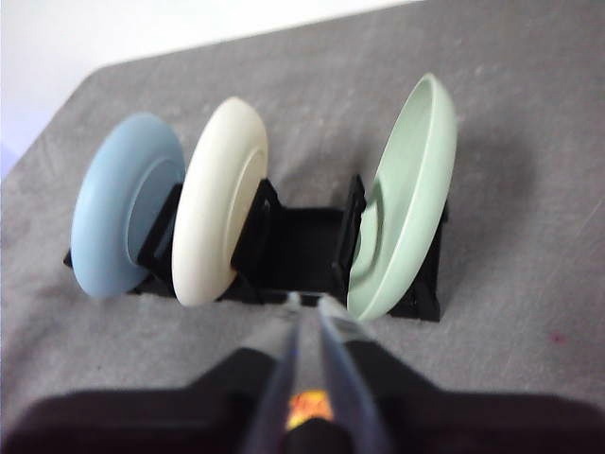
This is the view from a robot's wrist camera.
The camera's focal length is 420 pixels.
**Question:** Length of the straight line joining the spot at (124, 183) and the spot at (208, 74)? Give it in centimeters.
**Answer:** approx 45.1 centimetres

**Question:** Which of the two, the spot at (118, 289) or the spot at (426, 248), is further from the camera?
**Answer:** The spot at (118, 289) is the more distant one.

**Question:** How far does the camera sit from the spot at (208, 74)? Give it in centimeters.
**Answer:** Roughly 77.6 centimetres from the viewpoint.

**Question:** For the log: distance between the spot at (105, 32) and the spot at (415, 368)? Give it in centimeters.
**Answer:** Roughly 90.9 centimetres.

